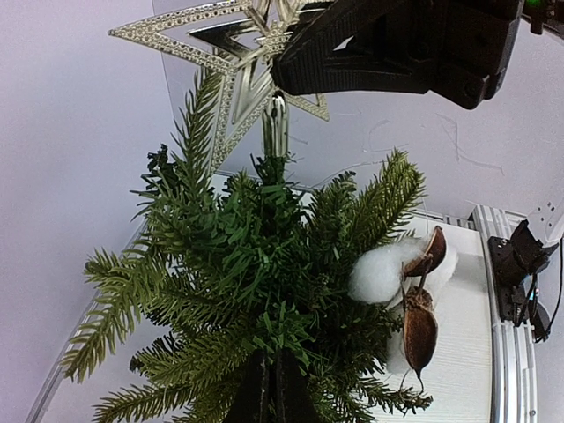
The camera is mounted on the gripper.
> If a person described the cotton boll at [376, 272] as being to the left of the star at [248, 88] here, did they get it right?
no
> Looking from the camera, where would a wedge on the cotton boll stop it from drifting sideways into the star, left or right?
left
